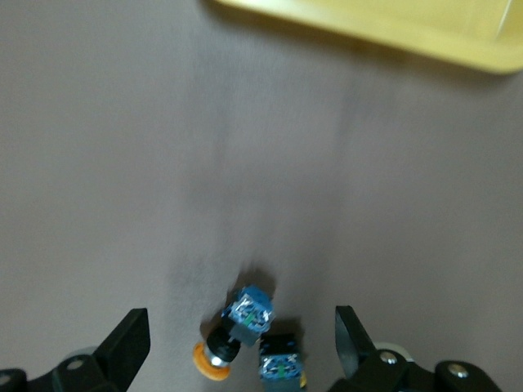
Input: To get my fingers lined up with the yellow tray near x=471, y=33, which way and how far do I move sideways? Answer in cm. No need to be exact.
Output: right: 17 cm
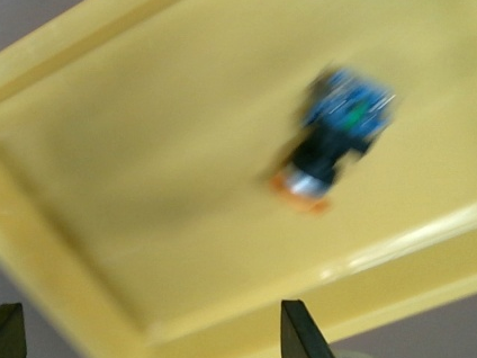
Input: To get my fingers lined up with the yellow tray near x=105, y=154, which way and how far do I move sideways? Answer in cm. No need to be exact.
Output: left: 3 cm
